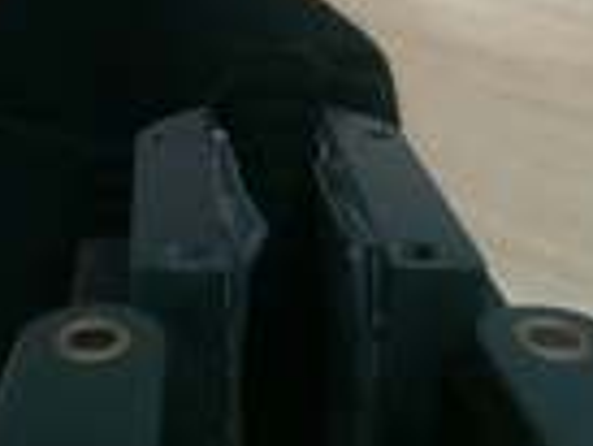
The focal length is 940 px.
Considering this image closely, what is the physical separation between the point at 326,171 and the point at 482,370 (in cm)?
3.2

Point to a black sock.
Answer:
[132, 80]

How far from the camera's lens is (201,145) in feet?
0.33

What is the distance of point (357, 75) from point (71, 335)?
0.07 metres

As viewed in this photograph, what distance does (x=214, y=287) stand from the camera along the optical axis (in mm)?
78

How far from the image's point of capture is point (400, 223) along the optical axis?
84 millimetres

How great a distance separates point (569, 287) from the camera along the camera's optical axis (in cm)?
25.5

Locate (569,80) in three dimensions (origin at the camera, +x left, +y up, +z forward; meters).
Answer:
(-0.077, 0.041, 0.277)

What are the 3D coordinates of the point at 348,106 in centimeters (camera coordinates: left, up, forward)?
(-0.6, 1.5, 12.3)

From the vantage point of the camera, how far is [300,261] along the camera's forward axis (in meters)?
0.10

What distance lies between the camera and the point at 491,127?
0.877 feet

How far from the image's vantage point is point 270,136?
0.11 metres

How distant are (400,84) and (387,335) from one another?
0.20 m

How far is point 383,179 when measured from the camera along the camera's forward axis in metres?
0.09

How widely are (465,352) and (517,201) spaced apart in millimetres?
191
